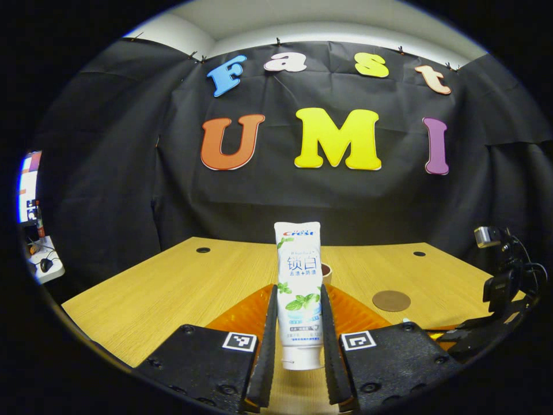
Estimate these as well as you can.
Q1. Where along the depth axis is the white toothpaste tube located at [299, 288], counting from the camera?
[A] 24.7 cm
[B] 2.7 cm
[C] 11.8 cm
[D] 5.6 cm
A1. C

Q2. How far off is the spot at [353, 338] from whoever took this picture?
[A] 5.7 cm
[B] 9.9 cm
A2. A

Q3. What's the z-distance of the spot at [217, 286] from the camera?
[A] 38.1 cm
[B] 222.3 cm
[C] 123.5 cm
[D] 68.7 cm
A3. A

